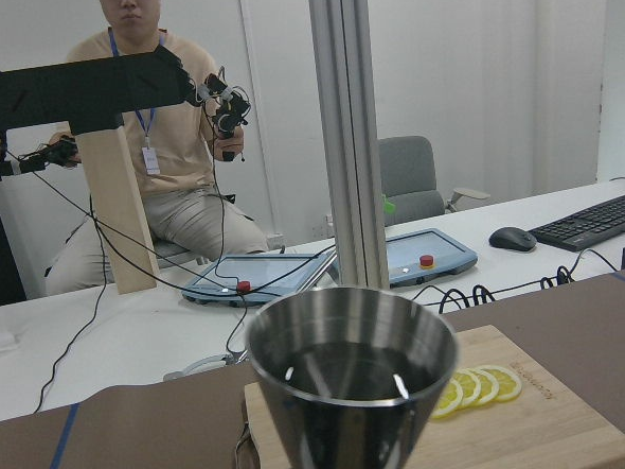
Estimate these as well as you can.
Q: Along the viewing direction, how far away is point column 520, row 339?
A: Approx. 636 mm.
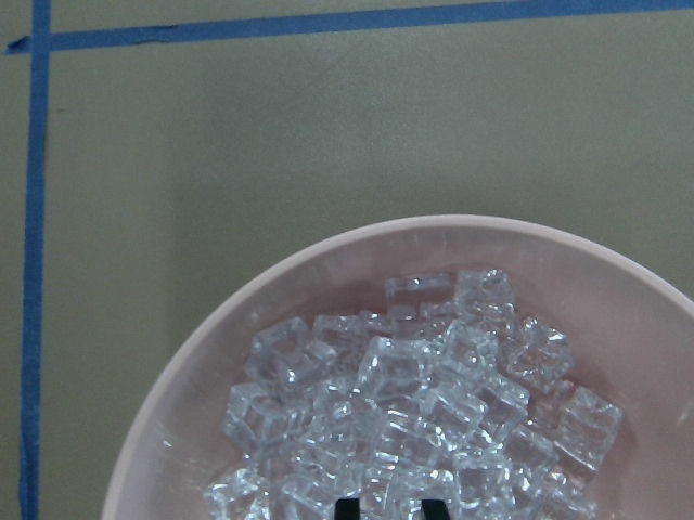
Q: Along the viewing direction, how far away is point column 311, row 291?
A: Approx. 168 mm.
